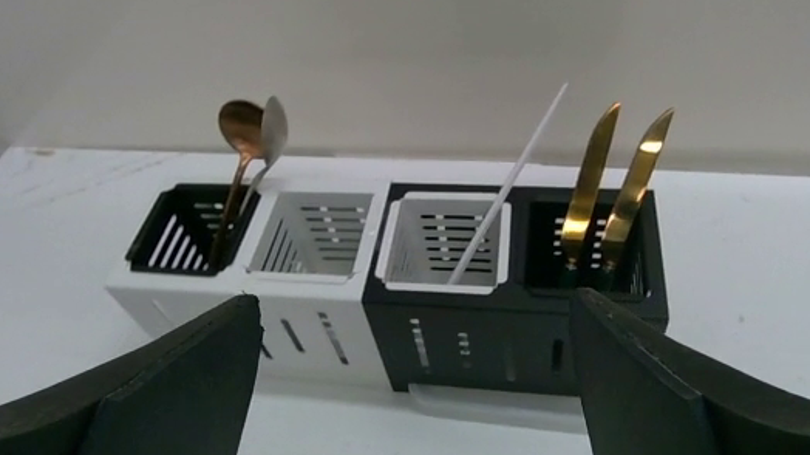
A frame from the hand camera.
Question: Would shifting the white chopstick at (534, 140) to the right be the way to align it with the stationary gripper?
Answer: no

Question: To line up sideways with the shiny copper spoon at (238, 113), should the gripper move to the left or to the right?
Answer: left

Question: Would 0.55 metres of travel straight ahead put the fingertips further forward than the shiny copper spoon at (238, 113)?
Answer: yes

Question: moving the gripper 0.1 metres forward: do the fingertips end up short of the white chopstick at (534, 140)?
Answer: yes

